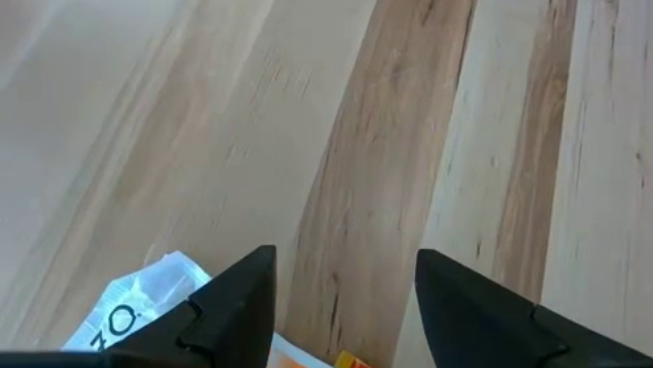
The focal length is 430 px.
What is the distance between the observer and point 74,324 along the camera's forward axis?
137 millimetres

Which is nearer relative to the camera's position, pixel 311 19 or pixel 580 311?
pixel 580 311

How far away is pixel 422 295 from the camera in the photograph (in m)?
0.101

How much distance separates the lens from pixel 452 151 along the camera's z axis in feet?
0.548

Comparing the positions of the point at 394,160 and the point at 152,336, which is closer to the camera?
the point at 152,336

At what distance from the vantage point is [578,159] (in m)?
0.168

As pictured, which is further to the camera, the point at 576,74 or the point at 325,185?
the point at 576,74

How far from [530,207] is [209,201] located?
118 mm

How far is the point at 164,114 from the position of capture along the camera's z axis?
0.169 meters

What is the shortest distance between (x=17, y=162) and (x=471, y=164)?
0.173 m

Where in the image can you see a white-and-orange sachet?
[142, 318]

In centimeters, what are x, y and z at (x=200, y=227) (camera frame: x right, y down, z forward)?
(-4.5, 1.5, 15.2)

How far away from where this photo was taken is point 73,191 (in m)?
0.155

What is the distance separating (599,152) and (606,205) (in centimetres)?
2.2

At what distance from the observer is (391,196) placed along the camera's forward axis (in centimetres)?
15.9

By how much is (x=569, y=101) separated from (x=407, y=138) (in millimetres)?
70

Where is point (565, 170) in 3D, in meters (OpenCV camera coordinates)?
(0.091, -0.005, 0.166)

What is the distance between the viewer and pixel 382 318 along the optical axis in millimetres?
142
